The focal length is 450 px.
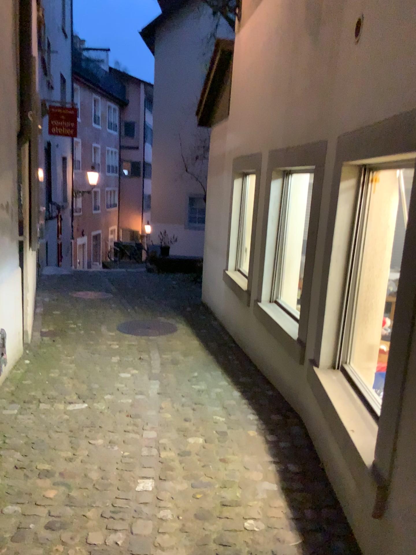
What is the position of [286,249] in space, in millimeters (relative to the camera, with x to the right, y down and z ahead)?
(652, -182, 3760)

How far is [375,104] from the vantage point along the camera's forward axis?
1938 millimetres

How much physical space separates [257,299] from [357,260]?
1680 mm

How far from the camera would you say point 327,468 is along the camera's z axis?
2.32 metres

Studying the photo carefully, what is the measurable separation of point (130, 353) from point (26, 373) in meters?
0.95

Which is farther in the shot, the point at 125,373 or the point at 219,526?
the point at 125,373

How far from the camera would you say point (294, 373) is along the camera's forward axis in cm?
311

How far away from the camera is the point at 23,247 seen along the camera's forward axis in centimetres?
391

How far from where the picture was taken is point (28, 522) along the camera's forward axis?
6.22 feet

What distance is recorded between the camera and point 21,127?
378cm

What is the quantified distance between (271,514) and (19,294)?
2.85 meters

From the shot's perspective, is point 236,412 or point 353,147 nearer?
point 353,147

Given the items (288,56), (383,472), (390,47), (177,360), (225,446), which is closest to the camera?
(383,472)

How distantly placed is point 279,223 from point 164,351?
1604 mm

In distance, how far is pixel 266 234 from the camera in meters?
4.09

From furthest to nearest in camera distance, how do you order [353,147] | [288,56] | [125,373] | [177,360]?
[177,360] → [125,373] → [288,56] → [353,147]

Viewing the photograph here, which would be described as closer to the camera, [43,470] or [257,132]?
[43,470]

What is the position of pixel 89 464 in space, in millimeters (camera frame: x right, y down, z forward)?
(-609, 991, 2342)

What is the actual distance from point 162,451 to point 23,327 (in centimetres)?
212

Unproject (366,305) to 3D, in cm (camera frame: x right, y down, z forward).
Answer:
(89, 19, 254)

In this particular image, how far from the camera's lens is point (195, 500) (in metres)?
2.08

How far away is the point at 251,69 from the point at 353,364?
10.7 feet

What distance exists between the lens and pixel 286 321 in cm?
341
